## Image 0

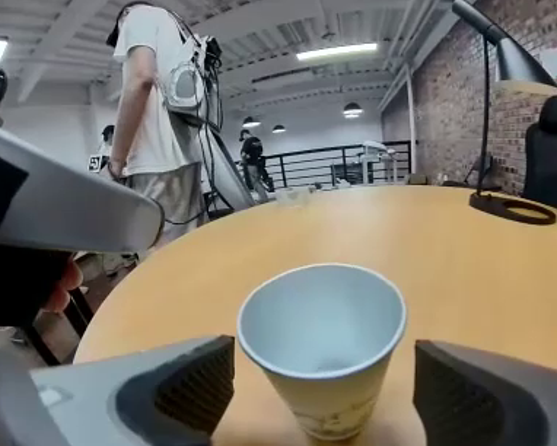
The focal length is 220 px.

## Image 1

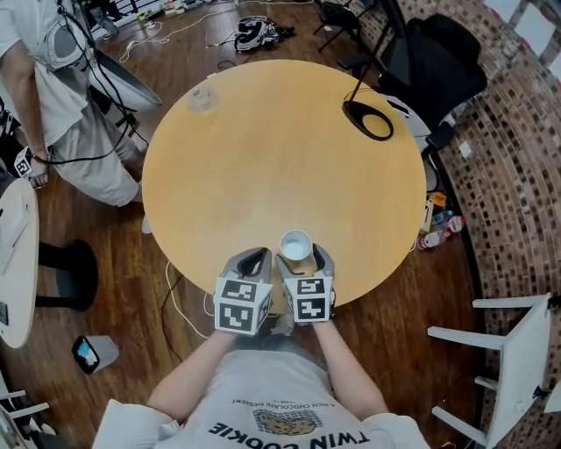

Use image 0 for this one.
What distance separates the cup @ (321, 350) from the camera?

Looks like 123 millimetres.

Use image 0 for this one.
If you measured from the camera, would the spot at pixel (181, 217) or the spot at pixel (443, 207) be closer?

The spot at pixel (443, 207) is nearer the lens.

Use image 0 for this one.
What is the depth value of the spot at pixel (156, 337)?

Depth: 225 millimetres.

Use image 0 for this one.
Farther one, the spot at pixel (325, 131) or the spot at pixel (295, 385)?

The spot at pixel (325, 131) is farther.

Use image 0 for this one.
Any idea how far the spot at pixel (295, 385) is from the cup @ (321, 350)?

About 46 millimetres apart.

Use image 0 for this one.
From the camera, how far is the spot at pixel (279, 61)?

Roughly 3860 millimetres from the viewpoint.

